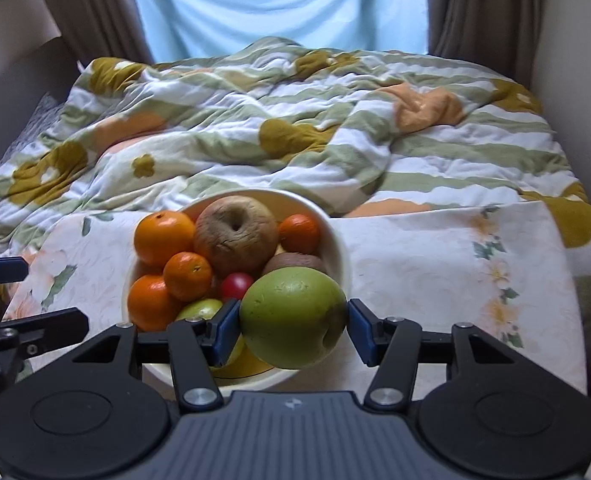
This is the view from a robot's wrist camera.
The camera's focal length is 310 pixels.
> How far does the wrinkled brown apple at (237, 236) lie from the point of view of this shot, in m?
Somewhere near 0.232 m.
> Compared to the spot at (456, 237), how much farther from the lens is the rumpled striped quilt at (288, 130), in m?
Roughly 0.360 m.
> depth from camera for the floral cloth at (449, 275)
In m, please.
Estimated at 0.251 m.
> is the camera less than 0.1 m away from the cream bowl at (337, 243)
no
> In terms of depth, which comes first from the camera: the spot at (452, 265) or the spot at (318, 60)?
That would be the spot at (452, 265).
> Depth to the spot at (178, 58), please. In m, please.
About 1.305 m.
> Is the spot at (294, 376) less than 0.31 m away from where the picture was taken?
yes
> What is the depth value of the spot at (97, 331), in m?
About 0.259 m from the camera.
